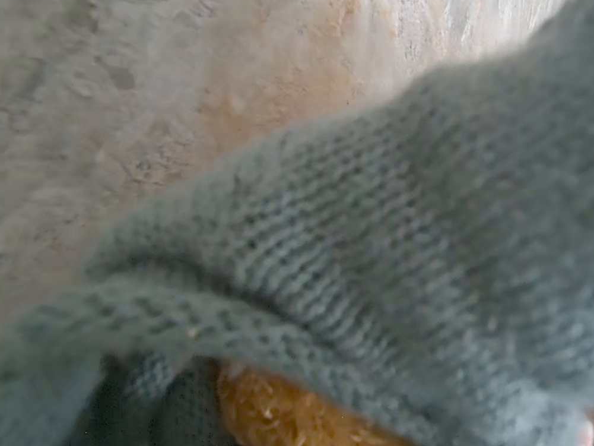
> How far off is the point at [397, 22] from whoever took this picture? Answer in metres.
0.186 m
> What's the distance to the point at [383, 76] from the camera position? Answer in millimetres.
184 mm
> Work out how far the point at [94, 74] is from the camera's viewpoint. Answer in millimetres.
94 mm
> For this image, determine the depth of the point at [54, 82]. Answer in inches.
3.5 in
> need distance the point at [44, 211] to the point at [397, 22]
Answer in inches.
6.5 in
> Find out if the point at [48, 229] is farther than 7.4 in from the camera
no
